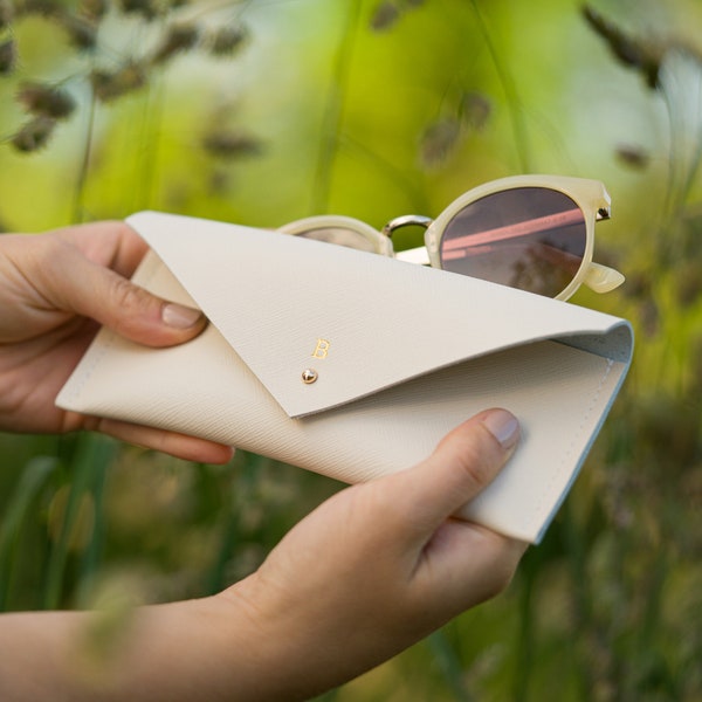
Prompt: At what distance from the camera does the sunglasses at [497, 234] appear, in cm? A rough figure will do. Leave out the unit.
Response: 47

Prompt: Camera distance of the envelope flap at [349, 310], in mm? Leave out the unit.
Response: 434

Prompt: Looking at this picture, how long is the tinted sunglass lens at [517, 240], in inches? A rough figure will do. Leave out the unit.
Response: 2

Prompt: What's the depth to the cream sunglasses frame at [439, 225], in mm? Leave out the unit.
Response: 474

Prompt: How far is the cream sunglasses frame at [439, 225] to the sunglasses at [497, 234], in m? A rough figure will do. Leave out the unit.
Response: 0.02

